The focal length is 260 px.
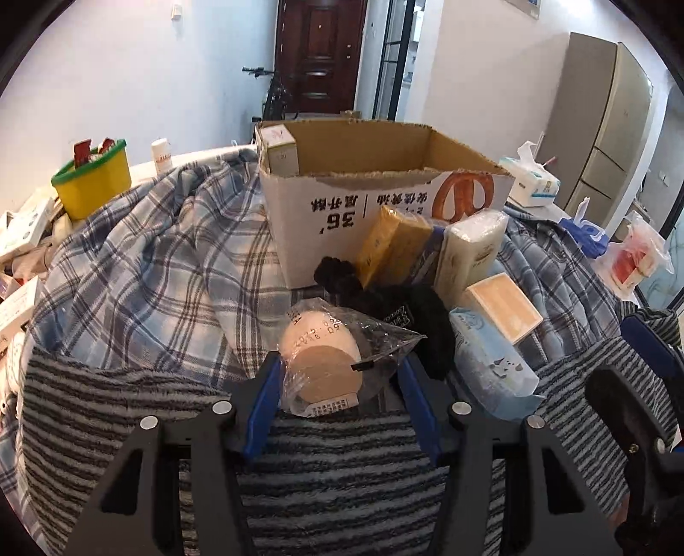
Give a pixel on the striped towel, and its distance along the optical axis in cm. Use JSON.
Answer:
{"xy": [334, 471], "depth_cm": 9.2}

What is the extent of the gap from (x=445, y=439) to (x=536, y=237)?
1.149 feet

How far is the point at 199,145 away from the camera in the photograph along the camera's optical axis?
3.843 feet

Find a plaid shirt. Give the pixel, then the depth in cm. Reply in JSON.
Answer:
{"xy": [150, 265], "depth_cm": 19.1}

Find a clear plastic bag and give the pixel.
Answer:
[321, 368]

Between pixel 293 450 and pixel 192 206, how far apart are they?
0.841ft

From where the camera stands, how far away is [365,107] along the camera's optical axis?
281.1cm

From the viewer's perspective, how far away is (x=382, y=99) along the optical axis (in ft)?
7.335

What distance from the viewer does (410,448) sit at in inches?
4.29

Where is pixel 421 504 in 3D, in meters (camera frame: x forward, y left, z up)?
(0.085, -0.036, -0.097)

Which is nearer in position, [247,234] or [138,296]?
[138,296]

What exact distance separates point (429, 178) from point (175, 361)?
21.6cm

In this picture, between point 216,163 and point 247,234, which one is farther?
point 216,163

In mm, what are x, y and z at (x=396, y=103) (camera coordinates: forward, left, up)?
(1941, -499, 1706)

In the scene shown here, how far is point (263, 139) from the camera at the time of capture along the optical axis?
180 millimetres

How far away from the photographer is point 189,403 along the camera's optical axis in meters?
0.097

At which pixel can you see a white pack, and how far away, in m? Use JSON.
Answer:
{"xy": [470, 252], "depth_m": 0.157}

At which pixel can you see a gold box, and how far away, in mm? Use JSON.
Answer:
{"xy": [393, 244], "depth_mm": 154}

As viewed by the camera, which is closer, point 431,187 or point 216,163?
point 431,187

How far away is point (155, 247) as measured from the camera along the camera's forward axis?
0.658ft

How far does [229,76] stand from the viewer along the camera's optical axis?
4.353ft

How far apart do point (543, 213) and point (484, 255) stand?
386 millimetres

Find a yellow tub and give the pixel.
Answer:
[92,180]
